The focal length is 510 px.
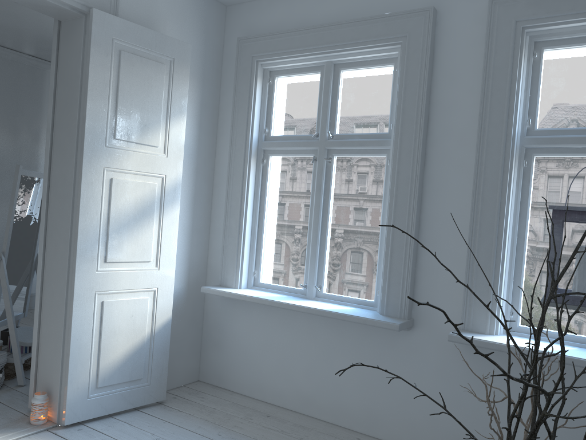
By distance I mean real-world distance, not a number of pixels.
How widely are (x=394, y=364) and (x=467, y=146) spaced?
1.33 metres

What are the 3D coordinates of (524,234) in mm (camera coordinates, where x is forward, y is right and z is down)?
(2696, 1230, 25)

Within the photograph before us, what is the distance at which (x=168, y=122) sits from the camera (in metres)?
3.20

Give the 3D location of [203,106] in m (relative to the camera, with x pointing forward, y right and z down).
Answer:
(3.66, -0.65, -0.89)

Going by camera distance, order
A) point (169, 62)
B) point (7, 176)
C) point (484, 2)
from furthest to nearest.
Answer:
point (7, 176) > point (169, 62) > point (484, 2)

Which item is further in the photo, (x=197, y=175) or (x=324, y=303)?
(x=197, y=175)

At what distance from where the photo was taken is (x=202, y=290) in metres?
3.54

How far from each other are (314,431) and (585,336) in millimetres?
1599

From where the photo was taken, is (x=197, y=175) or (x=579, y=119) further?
(x=197, y=175)

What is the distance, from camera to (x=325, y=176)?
3352 millimetres

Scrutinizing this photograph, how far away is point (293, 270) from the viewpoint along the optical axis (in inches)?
138

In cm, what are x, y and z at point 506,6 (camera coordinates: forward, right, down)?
(266, 112, -116)

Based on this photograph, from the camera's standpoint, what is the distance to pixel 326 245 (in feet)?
11.0

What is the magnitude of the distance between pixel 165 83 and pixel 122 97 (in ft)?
1.07

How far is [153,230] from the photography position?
10.4 feet

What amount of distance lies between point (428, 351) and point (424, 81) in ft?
5.05

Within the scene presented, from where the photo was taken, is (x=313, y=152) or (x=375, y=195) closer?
(x=375, y=195)

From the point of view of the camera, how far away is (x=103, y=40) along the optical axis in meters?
2.85

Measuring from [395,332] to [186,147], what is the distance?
6.14ft

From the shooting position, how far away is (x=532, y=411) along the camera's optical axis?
1.06 meters

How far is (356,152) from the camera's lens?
3.24 m

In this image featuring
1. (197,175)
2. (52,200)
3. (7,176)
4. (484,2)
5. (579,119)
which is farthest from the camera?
(7,176)

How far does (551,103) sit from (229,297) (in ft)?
7.33
